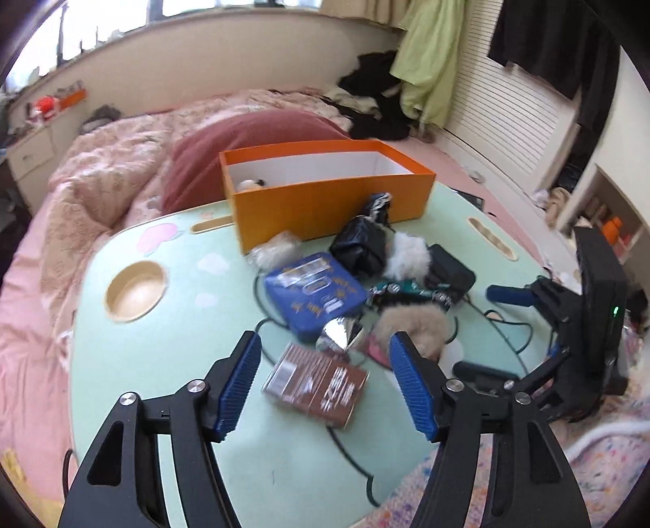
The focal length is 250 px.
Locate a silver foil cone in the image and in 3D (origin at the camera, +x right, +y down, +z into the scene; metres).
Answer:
[341, 332], at (0.013, 0.040, 0.165)

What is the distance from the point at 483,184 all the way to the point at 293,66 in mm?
1148

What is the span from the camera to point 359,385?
0.141 m

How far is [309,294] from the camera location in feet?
0.609

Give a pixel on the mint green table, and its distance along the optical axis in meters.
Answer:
[133, 365], 0.144 meters

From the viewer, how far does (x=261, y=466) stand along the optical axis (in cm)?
11.5

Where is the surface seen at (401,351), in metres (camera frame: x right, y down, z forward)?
(0.034, 0.034, 0.100)

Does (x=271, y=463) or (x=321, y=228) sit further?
(x=321, y=228)

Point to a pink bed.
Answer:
[81,203]

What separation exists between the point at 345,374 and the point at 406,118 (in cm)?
125.9

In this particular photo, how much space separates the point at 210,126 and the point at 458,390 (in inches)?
19.54

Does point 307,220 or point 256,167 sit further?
point 256,167

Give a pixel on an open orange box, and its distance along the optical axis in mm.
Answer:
(329, 200), 230 mm

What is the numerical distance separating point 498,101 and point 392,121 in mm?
545

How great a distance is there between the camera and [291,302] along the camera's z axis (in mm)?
180

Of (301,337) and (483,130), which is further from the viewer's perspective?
(483,130)

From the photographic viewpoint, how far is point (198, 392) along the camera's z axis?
0.221 ft

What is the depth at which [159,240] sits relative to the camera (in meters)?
0.242

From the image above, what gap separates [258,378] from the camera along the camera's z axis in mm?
157

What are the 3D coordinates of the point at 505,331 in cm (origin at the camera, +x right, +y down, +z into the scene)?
(18.4, 5.9, 19.8)

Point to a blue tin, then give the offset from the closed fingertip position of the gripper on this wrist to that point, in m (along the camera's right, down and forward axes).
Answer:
(315, 292), offset (-0.005, -0.020, 0.057)

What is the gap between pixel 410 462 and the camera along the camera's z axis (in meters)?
0.120

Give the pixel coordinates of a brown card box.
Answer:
(315, 379)
